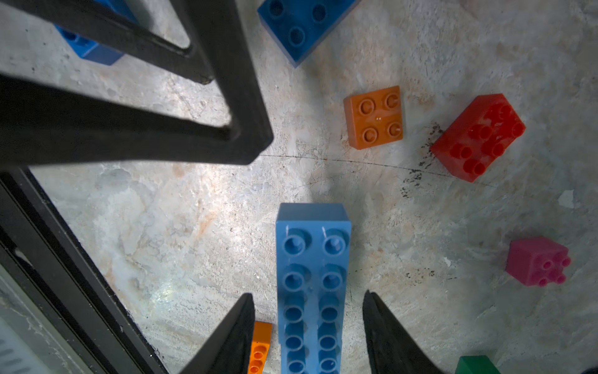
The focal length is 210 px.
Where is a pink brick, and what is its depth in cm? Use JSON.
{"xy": [538, 260], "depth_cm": 17.6}
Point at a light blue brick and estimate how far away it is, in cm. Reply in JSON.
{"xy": [312, 226], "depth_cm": 9.9}
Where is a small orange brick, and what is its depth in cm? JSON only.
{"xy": [372, 109], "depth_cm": 12.6}
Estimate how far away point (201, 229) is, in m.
0.167
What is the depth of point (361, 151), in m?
0.158
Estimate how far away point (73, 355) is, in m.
0.187
